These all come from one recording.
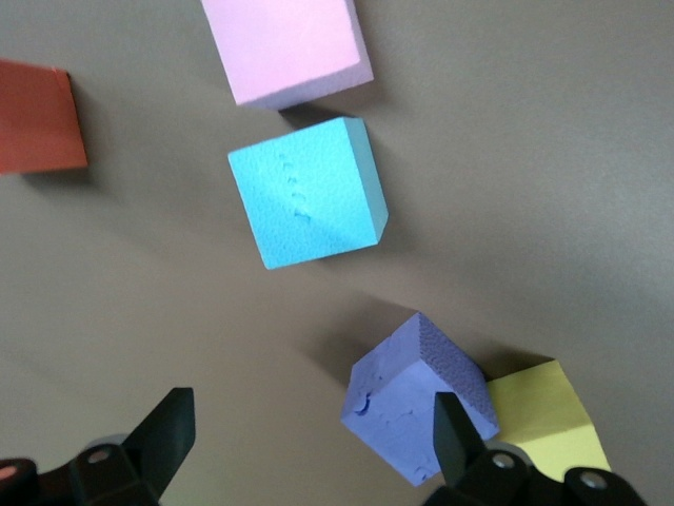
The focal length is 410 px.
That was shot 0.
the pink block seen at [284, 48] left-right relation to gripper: Left.
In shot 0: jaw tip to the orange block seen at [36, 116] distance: 232 millimeters.
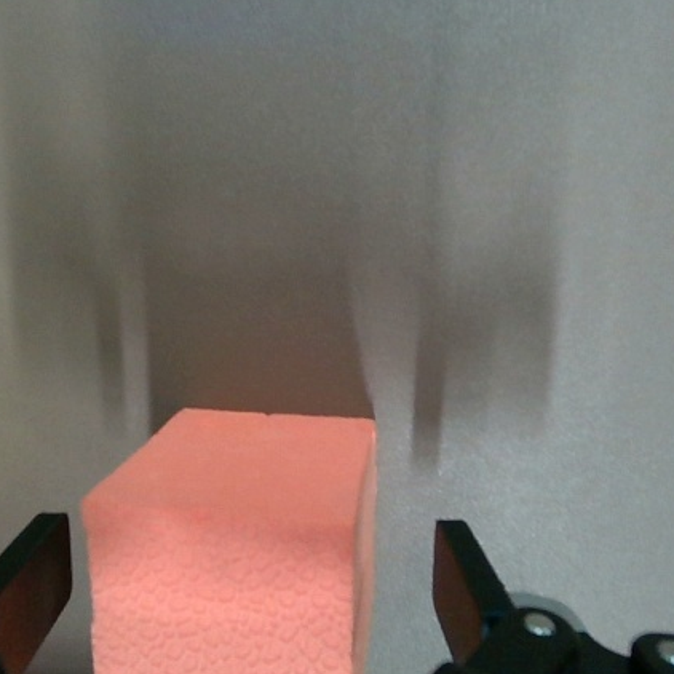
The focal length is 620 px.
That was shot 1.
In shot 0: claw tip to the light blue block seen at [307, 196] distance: 95 millimeters.
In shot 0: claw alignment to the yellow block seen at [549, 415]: Right: 124 millimeters, down: 29 millimeters.
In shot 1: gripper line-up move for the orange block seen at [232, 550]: Left: 1 millimeter, up: 21 millimeters.
